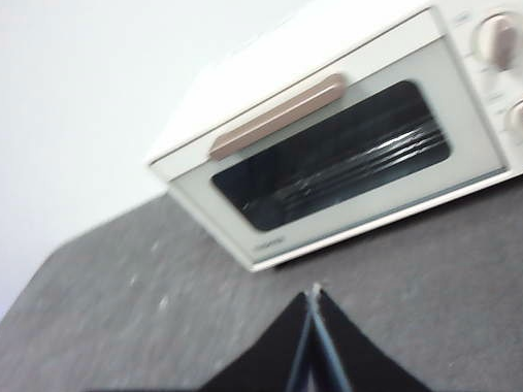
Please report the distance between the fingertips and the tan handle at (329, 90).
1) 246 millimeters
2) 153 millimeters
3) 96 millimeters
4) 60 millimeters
1)
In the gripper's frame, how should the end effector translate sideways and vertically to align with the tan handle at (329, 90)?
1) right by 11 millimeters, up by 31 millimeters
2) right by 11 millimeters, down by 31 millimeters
1)
